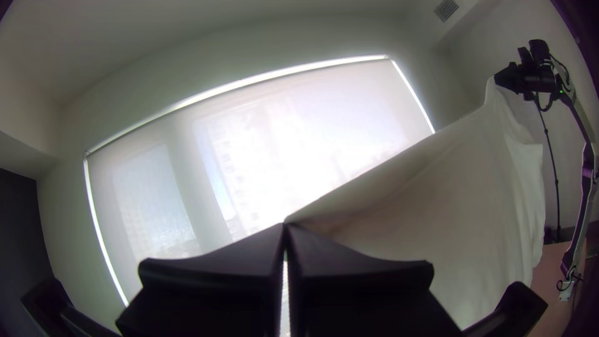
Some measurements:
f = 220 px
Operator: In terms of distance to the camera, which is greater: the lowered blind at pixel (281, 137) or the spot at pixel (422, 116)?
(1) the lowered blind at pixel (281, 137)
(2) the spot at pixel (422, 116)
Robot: 2
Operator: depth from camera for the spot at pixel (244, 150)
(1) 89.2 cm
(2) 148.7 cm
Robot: 1
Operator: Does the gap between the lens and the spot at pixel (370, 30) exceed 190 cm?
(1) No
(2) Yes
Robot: 1
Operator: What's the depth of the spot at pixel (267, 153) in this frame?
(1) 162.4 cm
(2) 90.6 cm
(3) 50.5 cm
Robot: 2
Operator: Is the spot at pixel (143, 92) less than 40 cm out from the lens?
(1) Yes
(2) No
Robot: 2
